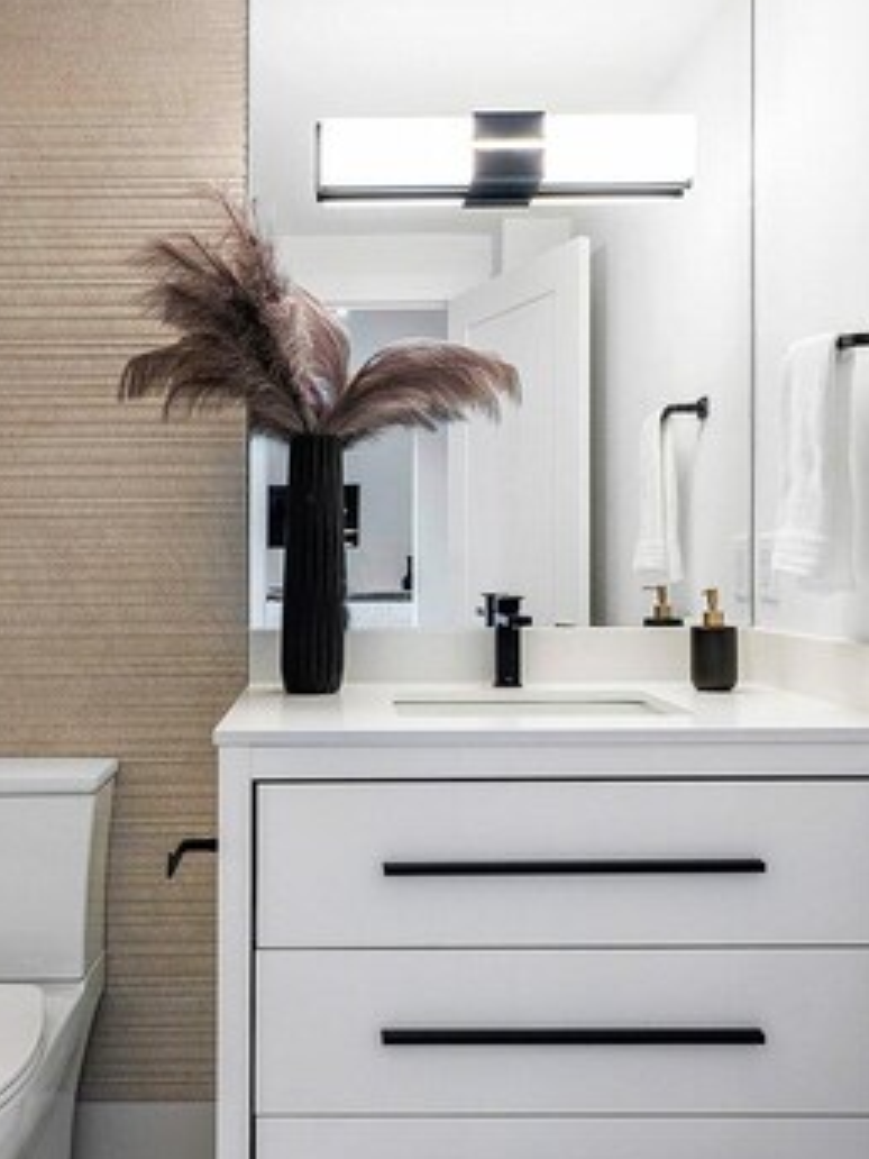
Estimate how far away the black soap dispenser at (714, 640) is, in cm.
217.8
